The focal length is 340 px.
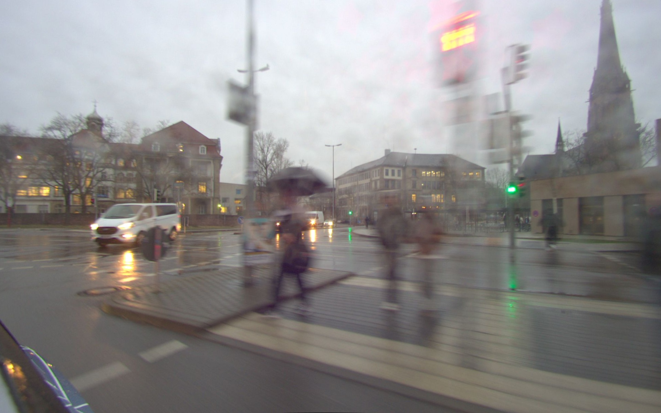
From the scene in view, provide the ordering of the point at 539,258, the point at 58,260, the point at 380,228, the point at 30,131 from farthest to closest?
the point at 30,131, the point at 539,258, the point at 58,260, the point at 380,228

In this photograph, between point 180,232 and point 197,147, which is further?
point 197,147

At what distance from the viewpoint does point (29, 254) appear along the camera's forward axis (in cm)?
1333

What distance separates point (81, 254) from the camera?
13.3 meters

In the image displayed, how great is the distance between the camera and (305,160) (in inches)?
188

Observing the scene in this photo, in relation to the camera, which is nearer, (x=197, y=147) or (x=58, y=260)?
(x=58, y=260)

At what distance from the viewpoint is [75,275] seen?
869cm

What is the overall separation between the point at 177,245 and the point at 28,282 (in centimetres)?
1114

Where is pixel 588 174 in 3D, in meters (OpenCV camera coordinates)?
(19.80, -2.25, 25.85)

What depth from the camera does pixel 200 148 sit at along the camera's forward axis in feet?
255

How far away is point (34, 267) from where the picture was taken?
33.0 ft

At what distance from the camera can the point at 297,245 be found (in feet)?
15.9

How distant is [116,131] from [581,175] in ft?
211

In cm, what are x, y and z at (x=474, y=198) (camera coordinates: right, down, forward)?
(1231, -52, 2825)

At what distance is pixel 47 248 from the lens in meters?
15.6

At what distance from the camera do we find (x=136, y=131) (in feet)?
203

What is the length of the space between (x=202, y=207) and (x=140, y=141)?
20.0 m

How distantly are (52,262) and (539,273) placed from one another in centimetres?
3286

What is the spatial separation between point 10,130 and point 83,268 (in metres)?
63.2

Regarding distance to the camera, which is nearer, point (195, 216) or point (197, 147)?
point (195, 216)

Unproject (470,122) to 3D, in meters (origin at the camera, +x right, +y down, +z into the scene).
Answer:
(1.40, -0.78, 3.32)

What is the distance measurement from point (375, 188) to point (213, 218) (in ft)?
211

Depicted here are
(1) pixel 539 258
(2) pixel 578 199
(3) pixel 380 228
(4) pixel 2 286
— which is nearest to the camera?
(3) pixel 380 228
